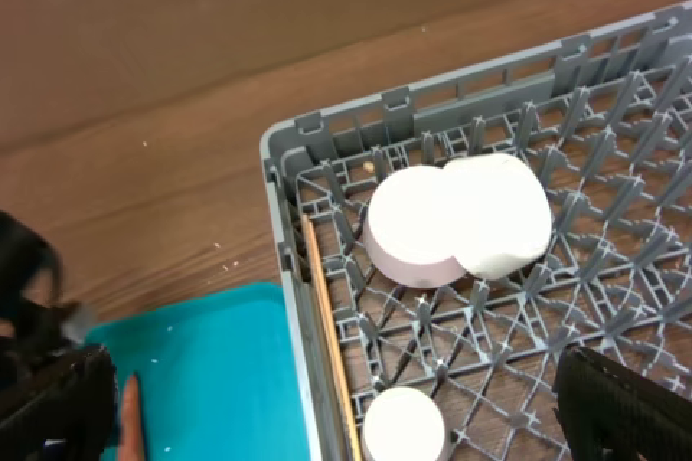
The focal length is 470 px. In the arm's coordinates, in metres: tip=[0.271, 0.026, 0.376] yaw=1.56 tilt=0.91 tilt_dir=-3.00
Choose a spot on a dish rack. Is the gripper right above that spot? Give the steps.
Dish rack: at (662, 311)
Going straight down, the gripper lands at: (407, 415)
Gap right in the picture ~ 0.225 m
Gap up in the picture ~ 0.086 m
Picture right, in the arm's axes = (cos(yaw), sin(yaw)) = (cos(1.56), sin(1.56)) = (0.011, 1.000)
Picture up, in the arm's axes = (-sin(yaw), cos(yaw)) = (-1.000, 0.011)
Move = gap right * picture right + gap up * picture up = 0.225 * (0.011, 1.000) + 0.086 * (-1.000, 0.011) = (-0.084, 0.226) m
Goal = tip + move = (0.271, 0.026) + (-0.084, 0.226) = (0.187, 0.252) m
Length of the move = sqrt((-0.084)**2 + 0.226**2) = 0.241 m
Lined up (within 0.02 m)? 0.241 >= 0.02, so no
